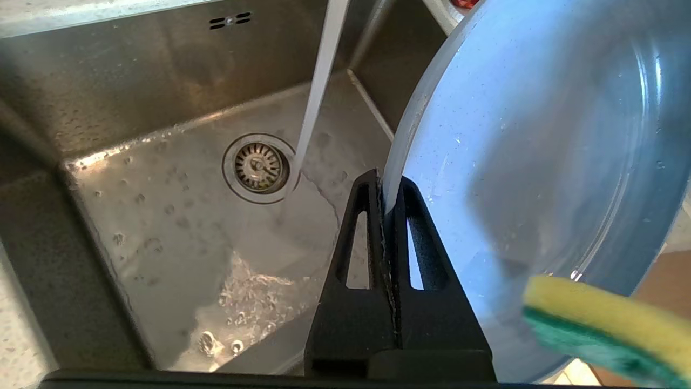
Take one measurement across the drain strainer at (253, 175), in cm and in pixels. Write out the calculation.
Actual size ≈ 11.5 cm
Edges: (247, 200), (265, 134)
Apparent size = sqrt((265 - 247)^2 + (200 - 134)^2) = 68 px
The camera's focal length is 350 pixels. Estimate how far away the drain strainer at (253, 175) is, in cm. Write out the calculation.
Distance = focal length * actual size / apparent size = 350 * 11.5 / 68 = 59.2 cm
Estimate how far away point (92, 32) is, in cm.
32.7
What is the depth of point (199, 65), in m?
0.44
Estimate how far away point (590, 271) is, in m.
0.21
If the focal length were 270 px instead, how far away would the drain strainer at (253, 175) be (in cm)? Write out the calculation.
Distance = focal length * actual size / apparent size = 270 * 11.5 / 68 = 45.7 cm
